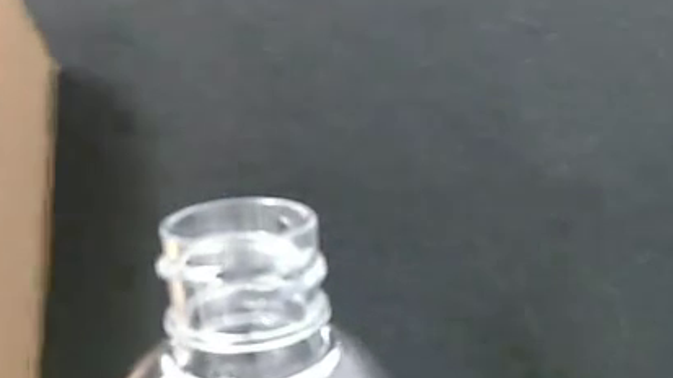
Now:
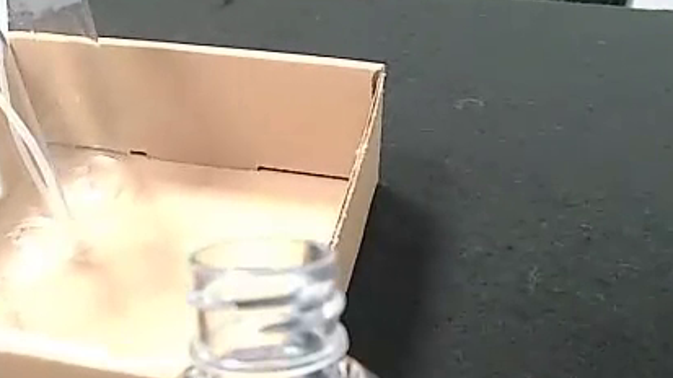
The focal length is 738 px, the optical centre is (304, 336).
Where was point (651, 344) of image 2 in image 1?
[391, 222]
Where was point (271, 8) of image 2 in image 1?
out of view
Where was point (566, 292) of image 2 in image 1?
[303, 187]
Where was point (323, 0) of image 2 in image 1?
out of view
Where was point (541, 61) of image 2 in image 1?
out of view
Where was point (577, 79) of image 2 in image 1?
out of view
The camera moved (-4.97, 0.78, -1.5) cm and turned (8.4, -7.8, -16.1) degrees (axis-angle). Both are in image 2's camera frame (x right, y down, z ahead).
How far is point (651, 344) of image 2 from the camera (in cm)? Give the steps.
In image 1: (391, 222)
Lens distortion: small
Without the rotation = (391, 222) rotated by (-8.4, 7.8, 16.1) degrees = (507, 371)
Disparity in x = 507 − 651 = -144 px
Pixels from centre = 507 − 304 = 203 px
Depth = (focal length × move right − pixels from centre × move ahead) / disparity = (738 × (-4.97) − 203 × (-1.5)) / (-144) = (-3667.86 − (-304.5)) / (-144) = -3363.36 / (-144) = 23.4 cm
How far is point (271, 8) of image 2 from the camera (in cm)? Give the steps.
In image 1: out of view, so can't triangulate
Depth ≈ 47.8 cm
